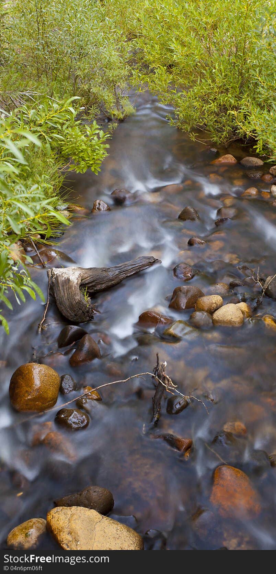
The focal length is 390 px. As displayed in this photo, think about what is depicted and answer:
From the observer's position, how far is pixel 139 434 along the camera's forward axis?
344cm

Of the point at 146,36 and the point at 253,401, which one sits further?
the point at 146,36

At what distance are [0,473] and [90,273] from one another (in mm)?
2287

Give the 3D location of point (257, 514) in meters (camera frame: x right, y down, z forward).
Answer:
(0.89, 1.69, 2.90)

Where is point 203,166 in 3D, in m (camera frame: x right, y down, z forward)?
(1.22, -2.26, 7.33)

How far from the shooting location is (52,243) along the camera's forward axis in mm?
5336

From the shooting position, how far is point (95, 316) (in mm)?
4547

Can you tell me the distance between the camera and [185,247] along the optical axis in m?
5.60

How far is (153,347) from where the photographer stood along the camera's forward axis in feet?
13.6

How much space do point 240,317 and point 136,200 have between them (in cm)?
311

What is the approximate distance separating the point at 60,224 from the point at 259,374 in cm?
352

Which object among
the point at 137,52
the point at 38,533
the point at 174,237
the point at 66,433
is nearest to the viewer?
the point at 38,533

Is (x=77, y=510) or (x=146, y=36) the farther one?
(x=146, y=36)

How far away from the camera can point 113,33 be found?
7652 mm

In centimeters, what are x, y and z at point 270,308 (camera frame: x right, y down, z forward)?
(153, 25, 452)

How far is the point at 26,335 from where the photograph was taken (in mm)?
4195

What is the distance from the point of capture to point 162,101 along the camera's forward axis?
7.77m

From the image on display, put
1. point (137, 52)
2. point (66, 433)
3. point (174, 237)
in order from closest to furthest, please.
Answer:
point (66, 433), point (174, 237), point (137, 52)

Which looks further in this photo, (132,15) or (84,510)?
(132,15)

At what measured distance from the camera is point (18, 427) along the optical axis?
3453mm

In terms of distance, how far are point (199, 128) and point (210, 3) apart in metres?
2.17

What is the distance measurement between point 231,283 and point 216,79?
12.1ft

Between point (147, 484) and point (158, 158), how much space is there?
6119 millimetres
